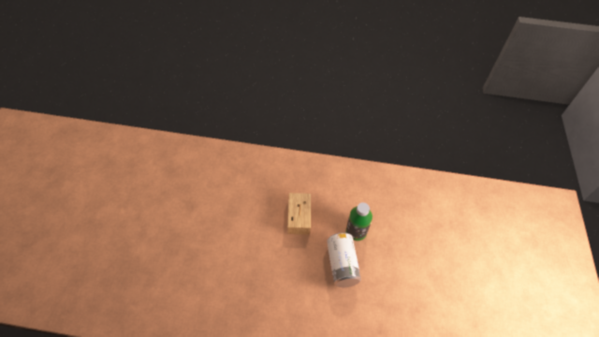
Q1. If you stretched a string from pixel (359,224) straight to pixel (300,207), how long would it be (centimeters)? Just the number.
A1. 15.6

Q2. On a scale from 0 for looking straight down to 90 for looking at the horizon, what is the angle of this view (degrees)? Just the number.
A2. 35

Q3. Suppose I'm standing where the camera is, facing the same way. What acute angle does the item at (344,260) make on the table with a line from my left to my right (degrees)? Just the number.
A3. 83

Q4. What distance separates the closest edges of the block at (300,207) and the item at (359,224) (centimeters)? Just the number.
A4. 9.7

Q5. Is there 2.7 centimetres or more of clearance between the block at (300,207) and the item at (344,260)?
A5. yes

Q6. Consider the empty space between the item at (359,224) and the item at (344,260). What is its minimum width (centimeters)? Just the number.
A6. 1.2

